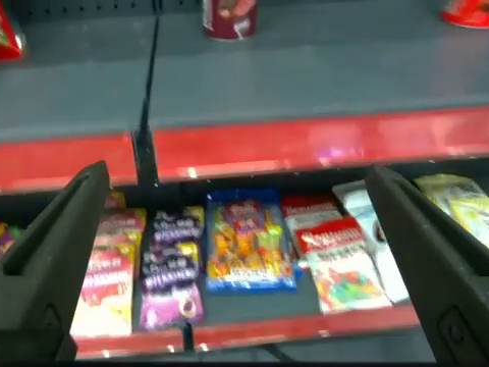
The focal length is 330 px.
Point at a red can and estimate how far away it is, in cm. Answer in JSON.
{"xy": [229, 25], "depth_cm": 38.8}
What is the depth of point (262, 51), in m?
0.376
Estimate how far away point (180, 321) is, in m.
0.563
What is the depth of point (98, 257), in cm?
63.0
